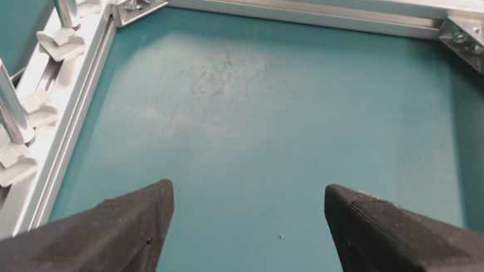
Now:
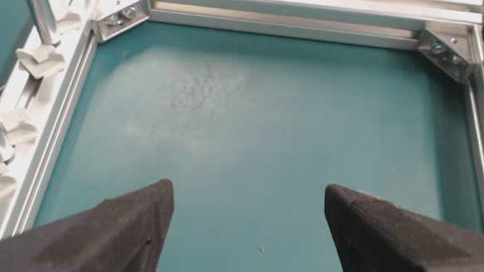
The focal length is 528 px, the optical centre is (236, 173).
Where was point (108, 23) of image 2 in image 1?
[128, 8]
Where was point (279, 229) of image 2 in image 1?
[298, 216]
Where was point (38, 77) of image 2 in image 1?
[58, 60]
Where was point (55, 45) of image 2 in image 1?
[75, 28]
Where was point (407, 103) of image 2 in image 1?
[427, 93]
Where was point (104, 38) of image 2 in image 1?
[123, 23]
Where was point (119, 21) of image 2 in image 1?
[138, 5]
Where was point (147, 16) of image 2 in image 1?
[166, 1]
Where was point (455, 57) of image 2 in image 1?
[477, 47]
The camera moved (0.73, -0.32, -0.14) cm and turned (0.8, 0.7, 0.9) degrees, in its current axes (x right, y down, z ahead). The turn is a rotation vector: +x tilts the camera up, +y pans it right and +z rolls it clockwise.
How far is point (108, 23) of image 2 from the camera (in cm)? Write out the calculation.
Match in image 1: (128, 8)
Lens distortion: small
Corrected for the turn = (128, 8) rotated by (-0.8, -0.7, -0.9) degrees = (119, 17)
Parallax in x = 119 - 108 = 11 px
Pixels from centre = 119 - 236 = -117 px
Depth = (focal length * move right - pixels from centre * move ahead) / parallax = (528 * 0.73 - (-117) * (-0.14)) / 11 = (385.44 - 16.38) / 11 = 369.06 / 11 = 33.6 cm
